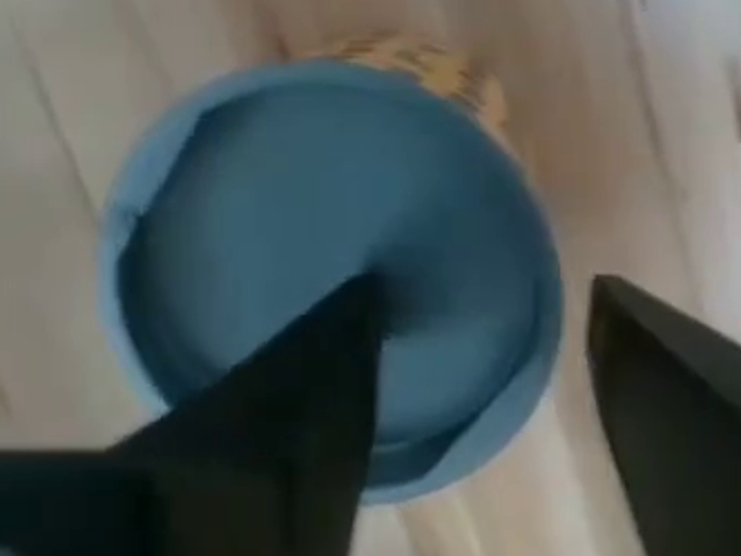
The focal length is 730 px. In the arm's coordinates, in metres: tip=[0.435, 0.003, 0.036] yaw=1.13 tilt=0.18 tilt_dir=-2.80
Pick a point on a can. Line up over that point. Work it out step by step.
Can: at (326, 170)
Where the gripper would land: (485, 308)
Error right in the image ≈ -0.021 m
Error up in the image ≈ 0.023 m
Image right, in the arm's axes = (cos(yaw), sin(yaw)) = (cos(1.13), sin(1.13)) = (0.427, 0.904)
Image up, in the arm's axes = (-sin(yaw), cos(yaw)) = (-0.904, 0.427)
Move = error right · image right + error up · image up = -0.021 · (0.427, 0.904) + 0.023 · (-0.904, 0.427) = (-0.030, -0.009) m
Target = tip + move = (0.435, 0.003) + (-0.030, -0.009) = (0.405, -0.006) m
Distance to move = √((-0.030)² + (-0.009)²) = 0.031 m
Already lined up (within 0.02 m)? 0.031 ≥ 0.02, so no
